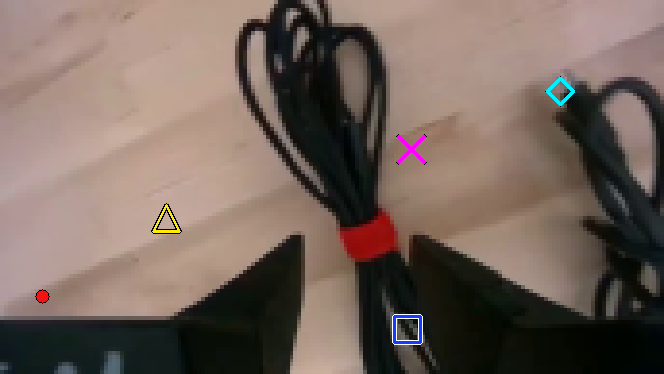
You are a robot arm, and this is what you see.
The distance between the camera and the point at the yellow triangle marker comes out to 6 inches.
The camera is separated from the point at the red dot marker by 6 inches.
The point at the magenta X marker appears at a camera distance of 6 inches.
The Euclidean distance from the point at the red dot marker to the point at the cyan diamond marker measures 10 inches.
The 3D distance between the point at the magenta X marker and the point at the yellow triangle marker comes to 4 inches.
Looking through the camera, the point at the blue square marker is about 6 inches away.
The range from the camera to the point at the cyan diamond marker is 5 inches.
